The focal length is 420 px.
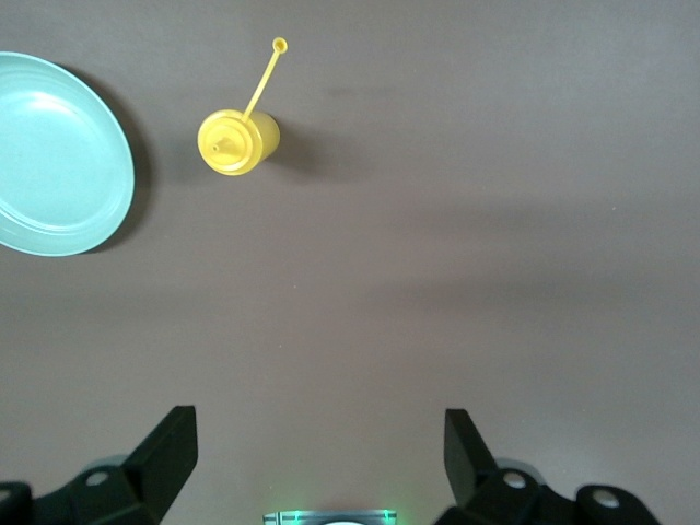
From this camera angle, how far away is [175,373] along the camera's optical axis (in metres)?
0.531

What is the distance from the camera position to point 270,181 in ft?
1.495

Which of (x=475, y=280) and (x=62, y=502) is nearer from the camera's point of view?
(x=62, y=502)

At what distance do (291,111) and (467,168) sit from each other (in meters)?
0.196

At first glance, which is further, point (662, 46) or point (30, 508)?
point (662, 46)

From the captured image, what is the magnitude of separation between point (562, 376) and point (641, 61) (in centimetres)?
37.1

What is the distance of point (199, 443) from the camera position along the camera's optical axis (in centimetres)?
56.7

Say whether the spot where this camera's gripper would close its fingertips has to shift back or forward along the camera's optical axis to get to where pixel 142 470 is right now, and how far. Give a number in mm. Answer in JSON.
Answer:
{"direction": "back", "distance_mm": 51}

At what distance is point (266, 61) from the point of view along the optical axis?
16.43 inches

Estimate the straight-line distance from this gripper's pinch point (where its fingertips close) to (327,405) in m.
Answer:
0.407

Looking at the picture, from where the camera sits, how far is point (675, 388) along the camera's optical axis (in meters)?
0.548

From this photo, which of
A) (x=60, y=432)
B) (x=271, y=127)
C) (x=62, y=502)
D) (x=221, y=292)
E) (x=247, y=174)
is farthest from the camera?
(x=60, y=432)

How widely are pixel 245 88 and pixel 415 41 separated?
17.5cm

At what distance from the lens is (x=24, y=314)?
49.9 cm

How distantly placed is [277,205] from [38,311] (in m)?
0.316

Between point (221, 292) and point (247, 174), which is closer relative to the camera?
point (247, 174)

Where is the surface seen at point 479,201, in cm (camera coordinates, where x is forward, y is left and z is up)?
(46.9, -14.1, 6.9)

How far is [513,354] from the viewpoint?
533 millimetres

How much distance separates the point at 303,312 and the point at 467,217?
0.722 ft

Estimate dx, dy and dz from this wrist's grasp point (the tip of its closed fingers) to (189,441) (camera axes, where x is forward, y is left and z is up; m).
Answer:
(-0.019, 0.045, -0.001)

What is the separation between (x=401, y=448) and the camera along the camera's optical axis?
22.62 inches

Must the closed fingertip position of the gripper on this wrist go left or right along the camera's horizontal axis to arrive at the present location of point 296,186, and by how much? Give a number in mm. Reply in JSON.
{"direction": "left", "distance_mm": 50}

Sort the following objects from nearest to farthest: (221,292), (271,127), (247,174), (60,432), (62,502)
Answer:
1. (62,502)
2. (271,127)
3. (247,174)
4. (221,292)
5. (60,432)

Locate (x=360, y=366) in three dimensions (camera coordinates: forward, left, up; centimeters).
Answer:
(53.3, -1.0, -12.9)

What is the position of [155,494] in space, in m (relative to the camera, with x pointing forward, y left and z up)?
(0.119, 0.056, -0.065)

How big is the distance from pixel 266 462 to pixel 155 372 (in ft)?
0.635

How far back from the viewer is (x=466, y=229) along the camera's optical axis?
47.9cm
